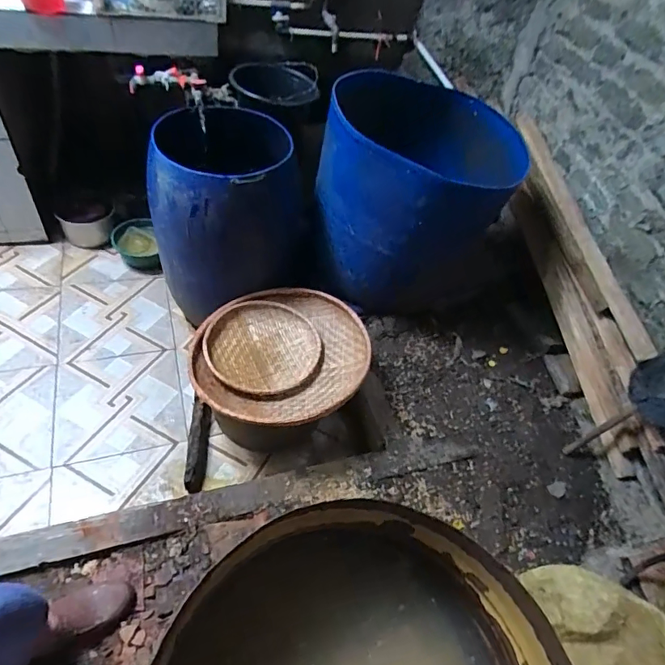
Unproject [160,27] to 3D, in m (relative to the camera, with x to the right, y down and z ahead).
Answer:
(-0.553, -0.980, 1.494)

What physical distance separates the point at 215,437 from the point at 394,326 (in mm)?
772

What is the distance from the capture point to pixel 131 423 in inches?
62.10

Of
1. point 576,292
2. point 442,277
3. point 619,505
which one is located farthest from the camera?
point 442,277

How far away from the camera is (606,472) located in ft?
5.011

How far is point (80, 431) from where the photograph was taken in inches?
60.12

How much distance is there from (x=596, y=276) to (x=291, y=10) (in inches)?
66.93

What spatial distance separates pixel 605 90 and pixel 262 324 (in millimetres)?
1376

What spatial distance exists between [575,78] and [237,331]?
4.874 ft

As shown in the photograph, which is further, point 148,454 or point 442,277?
point 442,277

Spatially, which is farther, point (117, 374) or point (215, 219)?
point (117, 374)

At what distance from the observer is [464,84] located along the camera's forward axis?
2.133 metres

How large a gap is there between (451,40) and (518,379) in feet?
5.237

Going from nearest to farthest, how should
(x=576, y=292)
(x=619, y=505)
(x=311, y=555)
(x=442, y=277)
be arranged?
(x=311, y=555), (x=619, y=505), (x=576, y=292), (x=442, y=277)

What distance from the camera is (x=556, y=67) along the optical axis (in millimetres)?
1687

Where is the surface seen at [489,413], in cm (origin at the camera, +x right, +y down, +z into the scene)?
(54.3, 28.2, 161.1)

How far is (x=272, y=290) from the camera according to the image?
161.5 centimetres

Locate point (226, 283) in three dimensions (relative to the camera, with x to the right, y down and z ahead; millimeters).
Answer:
(-388, -178, 1692)

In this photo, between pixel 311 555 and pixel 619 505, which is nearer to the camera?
pixel 311 555

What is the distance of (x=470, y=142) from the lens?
153.9 cm

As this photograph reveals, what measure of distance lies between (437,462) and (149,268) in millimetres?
1432

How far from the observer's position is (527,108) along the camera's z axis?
72.87 inches

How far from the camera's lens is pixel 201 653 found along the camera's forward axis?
80.4cm
